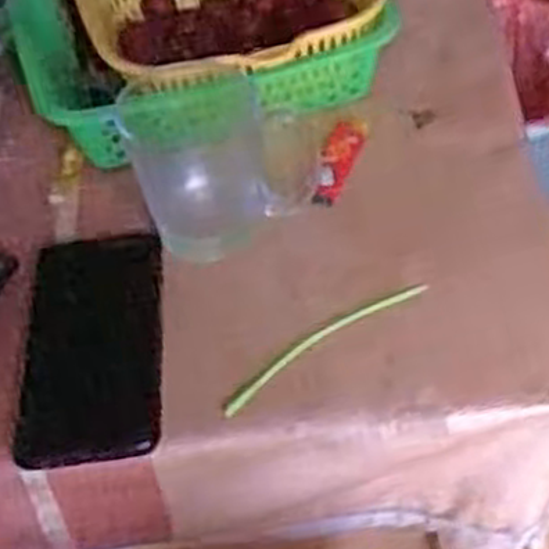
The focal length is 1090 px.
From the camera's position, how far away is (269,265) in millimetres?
665

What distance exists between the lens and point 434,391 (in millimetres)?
586

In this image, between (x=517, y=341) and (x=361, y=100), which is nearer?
(x=517, y=341)

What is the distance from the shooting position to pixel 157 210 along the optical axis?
2.242 ft

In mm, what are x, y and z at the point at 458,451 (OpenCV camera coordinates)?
(101, 97, 595)

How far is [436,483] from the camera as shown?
61.9 centimetres

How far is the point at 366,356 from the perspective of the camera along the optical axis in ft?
2.00

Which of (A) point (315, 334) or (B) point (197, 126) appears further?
(B) point (197, 126)

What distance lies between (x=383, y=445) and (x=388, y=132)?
242 millimetres

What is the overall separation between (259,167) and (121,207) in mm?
95

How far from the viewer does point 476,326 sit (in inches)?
24.27

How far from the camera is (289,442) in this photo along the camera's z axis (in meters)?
0.58

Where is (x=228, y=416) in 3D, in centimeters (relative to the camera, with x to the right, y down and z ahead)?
(-2.5, 7.6, 59.3)

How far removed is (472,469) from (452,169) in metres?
0.20

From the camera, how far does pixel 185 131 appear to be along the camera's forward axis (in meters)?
0.69

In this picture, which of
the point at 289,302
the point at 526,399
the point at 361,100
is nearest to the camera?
the point at 526,399

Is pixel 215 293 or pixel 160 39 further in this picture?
pixel 160 39

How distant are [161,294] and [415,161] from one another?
0.19 meters

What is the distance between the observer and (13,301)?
671 mm

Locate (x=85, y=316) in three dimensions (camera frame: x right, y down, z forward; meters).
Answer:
(-0.111, 0.025, 0.657)

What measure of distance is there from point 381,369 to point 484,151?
7.62 inches

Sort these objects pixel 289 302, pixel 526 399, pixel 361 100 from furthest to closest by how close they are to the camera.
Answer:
pixel 361 100
pixel 289 302
pixel 526 399

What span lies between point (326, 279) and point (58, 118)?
197 millimetres
